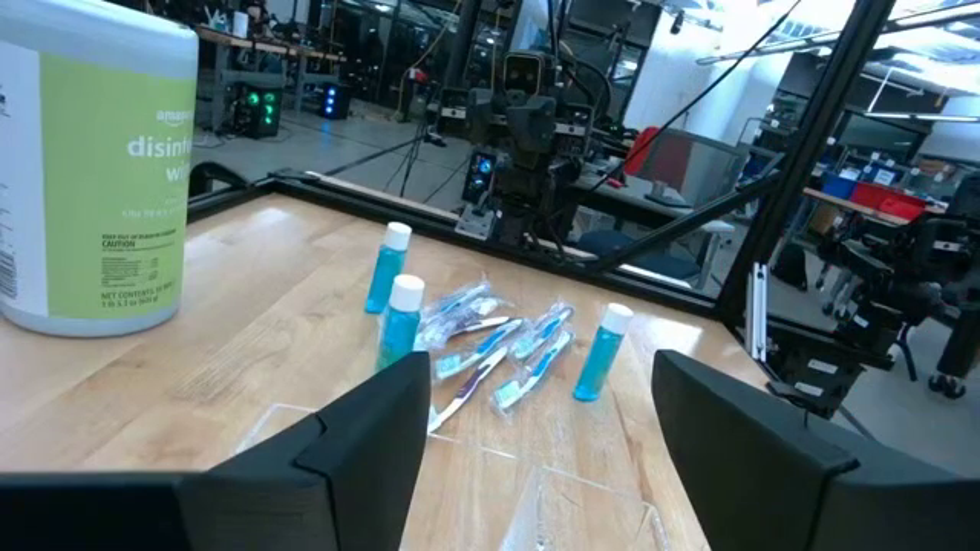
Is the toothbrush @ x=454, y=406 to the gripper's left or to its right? left
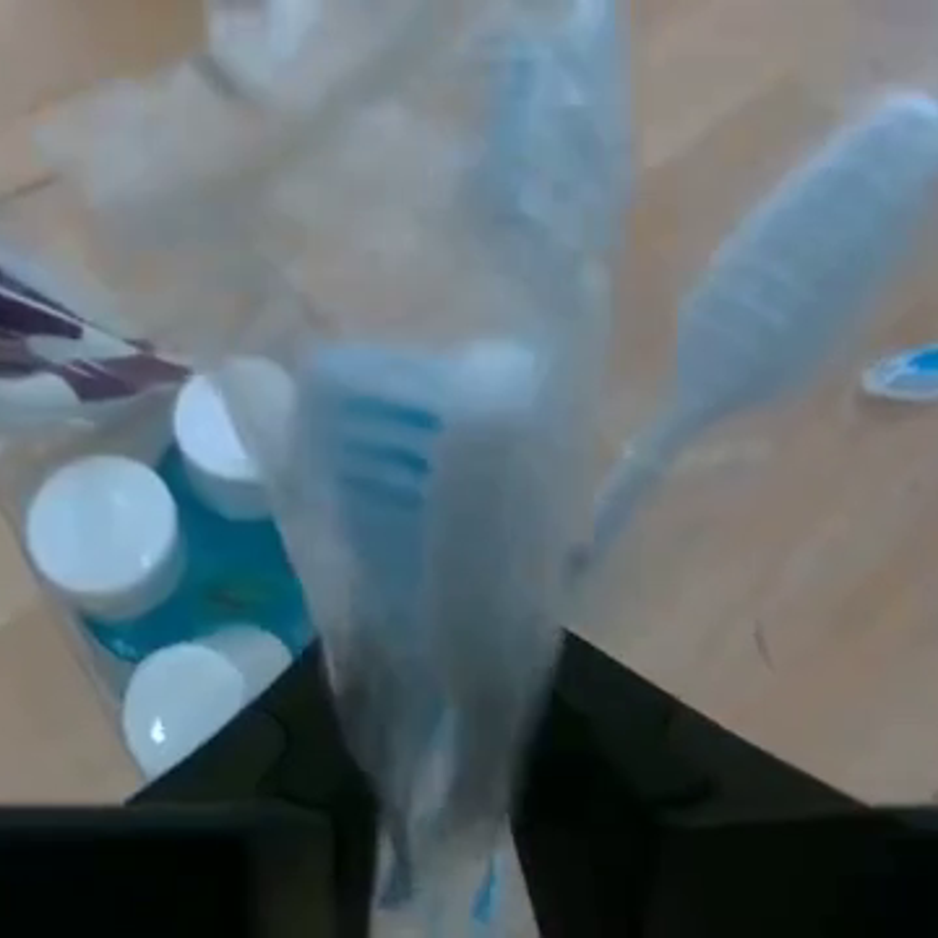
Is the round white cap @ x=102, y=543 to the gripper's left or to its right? left
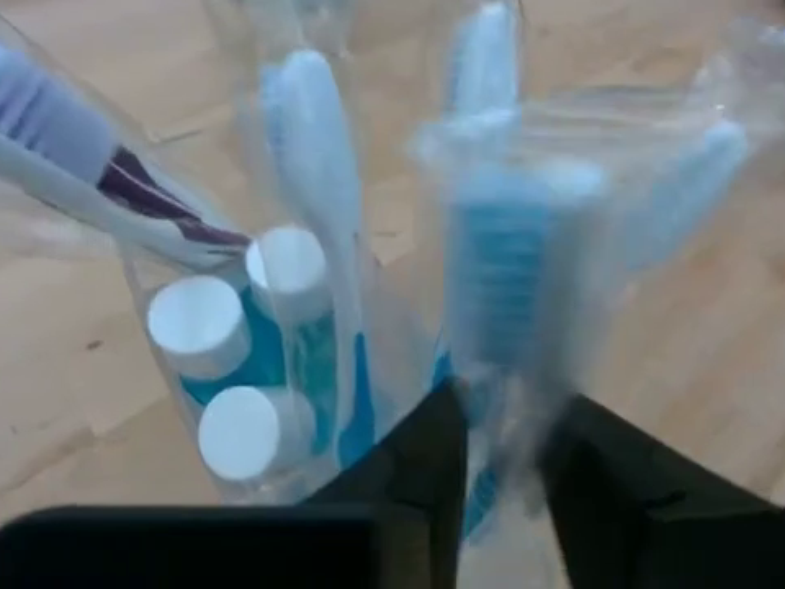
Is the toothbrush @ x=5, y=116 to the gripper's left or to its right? left
